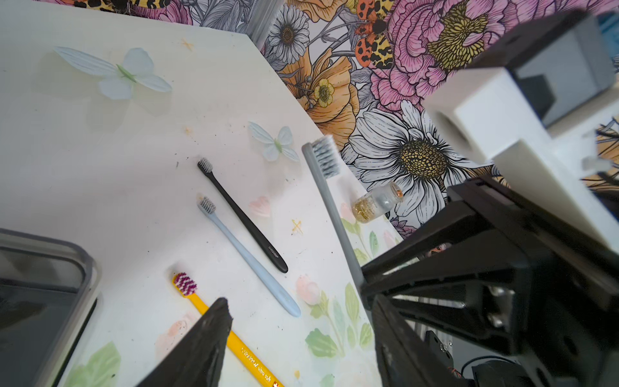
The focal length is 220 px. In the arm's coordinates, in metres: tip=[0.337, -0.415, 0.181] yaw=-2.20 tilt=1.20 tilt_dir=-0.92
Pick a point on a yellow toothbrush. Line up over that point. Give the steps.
Yellow toothbrush: at (183, 282)
Where the gripper would land: (195, 337)
Gap right in the picture ≈ -0.025 m
Gap up in the picture ≈ 0.040 m
Picture right, in the arm's axes = (cos(yaw), sin(yaw)) = (cos(-2.20), sin(-2.20)) = (-0.589, -0.808)
Picture up, in the arm's axes = (-sin(yaw), cos(yaw)) = (0.808, -0.589)
Move = gap right × picture right + gap up × picture up = -0.025 × (-0.589, -0.808) + 0.040 × (0.808, -0.589) = (0.047, -0.003) m
New position = tip + move = (0.337, -0.415) + (0.047, -0.003) = (0.384, -0.418) m
Distance to move = √(0.047² + (-0.003)²) = 0.047 m
Lined up to begin with (within 0.02 m)? 0.047 ≥ 0.02, so no
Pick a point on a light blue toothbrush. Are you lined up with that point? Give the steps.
Light blue toothbrush: at (205, 204)
Where the gripper would land: (195, 337)
Gap right in the picture ≈ -0.026 m, ignoring height (the point only appears right of the landing spot because of the viewpoint)
Gap up in the picture ≈ 0.129 m
Picture right, in the arm's axes = (cos(yaw), sin(yaw)) = (cos(-2.20), sin(-2.20)) = (-0.589, -0.808)
Picture up, in the arm's axes = (-sin(yaw), cos(yaw)) = (0.808, -0.589)
Move = gap right × picture right + gap up × picture up = -0.026 × (-0.589, -0.808) + 0.129 × (0.808, -0.589) = (0.120, -0.055) m
New position = tip + move = (0.337, -0.415) + (0.120, -0.055) = (0.457, -0.470) m
Distance to move = √(0.120² + (-0.055)²) = 0.132 m
Lined up (within 0.02 m)? 0.132 ≥ 0.02, so no
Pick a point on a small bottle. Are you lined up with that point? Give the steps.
Small bottle: at (381, 199)
Where the gripper would land: (195, 337)
Gap right in the picture ≈ 0.270 m
Gap up in the picture ≈ 0.217 m
Picture right, in the arm's axes = (cos(yaw), sin(yaw)) = (cos(-2.20), sin(-2.20)) = (-0.589, -0.808)
Picture up, in the arm's axes = (-sin(yaw), cos(yaw)) = (0.808, -0.589)
Move = gap right × picture right + gap up × picture up = 0.270 × (-0.589, -0.808) + 0.217 × (0.808, -0.589) = (0.016, -0.346) m
New position = tip + move = (0.337, -0.415) + (0.016, -0.346) = (0.353, -0.761) m
Distance to move = √(0.016² + (-0.346)²) = 0.346 m
Lined up (within 0.02 m)? 0.346 ≥ 0.02, so no
